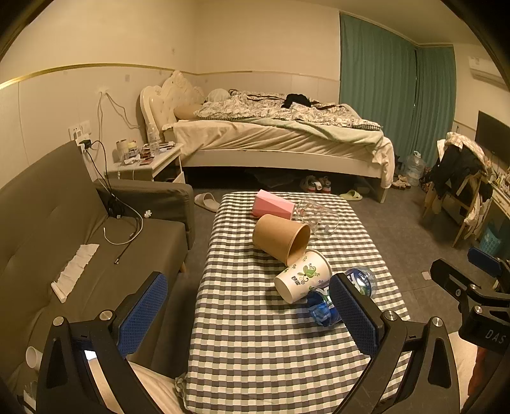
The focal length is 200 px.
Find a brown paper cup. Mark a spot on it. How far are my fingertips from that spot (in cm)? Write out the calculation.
Where the fingertips would meet: at (247, 269), depth ≈ 13.1 cm
Brown paper cup: at (282, 238), depth ≈ 33.9 cm
Forward = object depth - fingertip depth = 33.9 - 13.1 = 20.8 cm
Right of the fingertips ≈ 6.0 cm
Down from the fingertips ≈ 0.0 cm
Distance = sqrt(forward^2 + right^2 + down^2) = sqrt(20.8^2 + 6.0^2 + 0.0^2) = 21.6 cm
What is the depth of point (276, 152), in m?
1.401
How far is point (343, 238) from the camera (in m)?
0.437
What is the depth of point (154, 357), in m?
0.571
